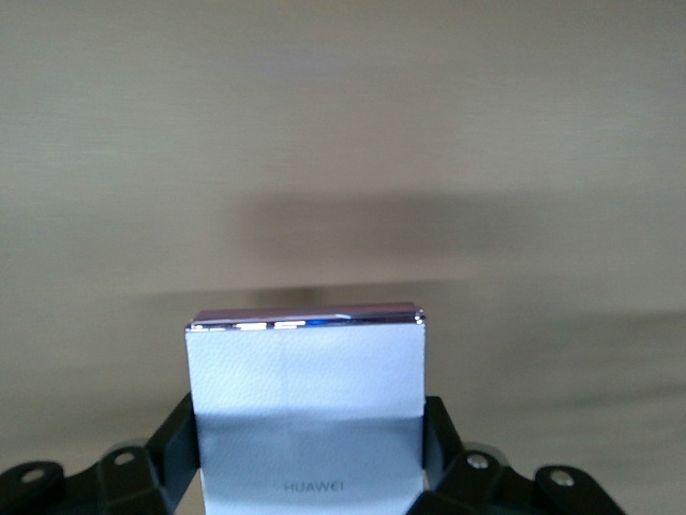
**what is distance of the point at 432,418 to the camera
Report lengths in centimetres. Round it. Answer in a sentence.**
From the viewpoint of this photo, the point at 432,418 is 13 cm away.

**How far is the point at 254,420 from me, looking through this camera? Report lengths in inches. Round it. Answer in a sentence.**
From the viewpoint of this photo, the point at 254,420 is 5 in away.

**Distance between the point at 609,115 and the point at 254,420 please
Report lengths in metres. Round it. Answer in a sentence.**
In the real scene, the point at 609,115 and the point at 254,420 are separated by 0.21 m, point to point.

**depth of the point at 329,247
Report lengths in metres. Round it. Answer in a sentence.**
The point at 329,247 appears at a camera distance of 0.19 m.

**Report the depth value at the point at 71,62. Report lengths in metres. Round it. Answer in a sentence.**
The camera is separated from the point at 71,62 by 0.17 m.

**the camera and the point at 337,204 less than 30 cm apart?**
yes

